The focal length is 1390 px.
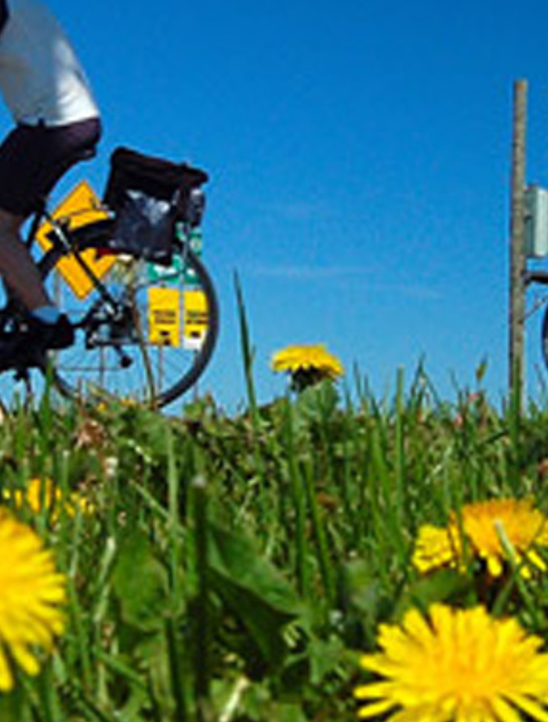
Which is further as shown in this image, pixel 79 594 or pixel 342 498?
pixel 342 498

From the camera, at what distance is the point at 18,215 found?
799 cm

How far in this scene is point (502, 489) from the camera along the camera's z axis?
177 centimetres

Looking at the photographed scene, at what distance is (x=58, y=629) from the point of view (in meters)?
0.64

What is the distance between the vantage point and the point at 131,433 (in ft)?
5.39

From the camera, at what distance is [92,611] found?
119 centimetres

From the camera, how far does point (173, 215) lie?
28.7 ft

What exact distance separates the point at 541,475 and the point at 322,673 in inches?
40.8

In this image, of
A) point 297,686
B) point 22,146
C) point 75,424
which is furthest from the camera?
point 22,146

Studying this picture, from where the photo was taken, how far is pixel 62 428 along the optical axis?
2.35m

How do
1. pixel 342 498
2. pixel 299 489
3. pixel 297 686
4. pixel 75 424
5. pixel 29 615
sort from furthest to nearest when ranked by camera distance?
1. pixel 75 424
2. pixel 342 498
3. pixel 299 489
4. pixel 297 686
5. pixel 29 615

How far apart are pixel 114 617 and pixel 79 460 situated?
742 millimetres

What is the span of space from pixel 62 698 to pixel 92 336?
7.87 m

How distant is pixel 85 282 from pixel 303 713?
8122 millimetres

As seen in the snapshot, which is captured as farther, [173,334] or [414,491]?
[173,334]

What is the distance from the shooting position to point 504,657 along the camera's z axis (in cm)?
78

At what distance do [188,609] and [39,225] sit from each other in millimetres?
7979

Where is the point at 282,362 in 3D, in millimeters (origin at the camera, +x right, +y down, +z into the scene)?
(13, 3, 2081)

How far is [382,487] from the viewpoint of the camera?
4.87 feet

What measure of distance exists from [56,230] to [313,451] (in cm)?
714

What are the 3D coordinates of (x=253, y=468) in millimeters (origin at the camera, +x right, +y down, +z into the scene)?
(-25, 136, 1769)

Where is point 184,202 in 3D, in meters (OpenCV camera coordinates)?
(-0.56, -1.00, 8.76)

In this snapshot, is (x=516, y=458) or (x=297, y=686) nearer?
(x=297, y=686)
